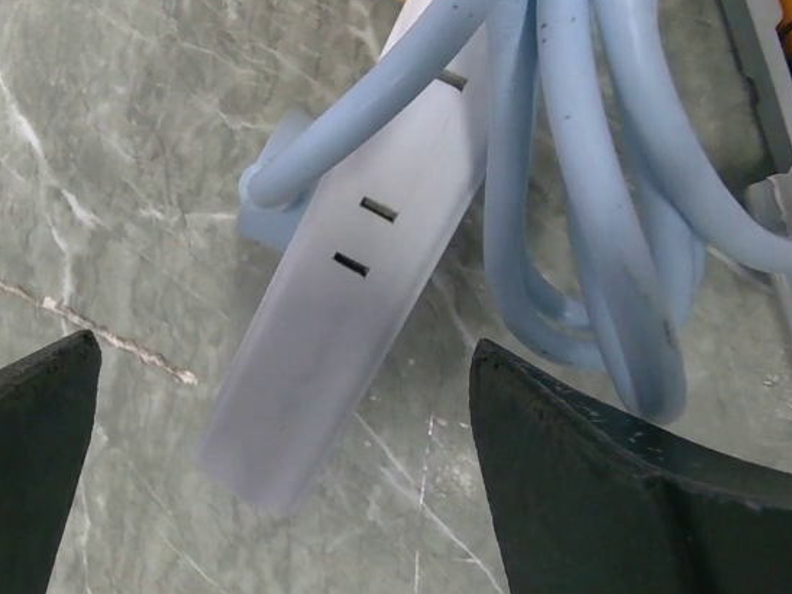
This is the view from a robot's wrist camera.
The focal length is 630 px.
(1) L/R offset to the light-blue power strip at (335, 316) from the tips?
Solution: right 12 mm
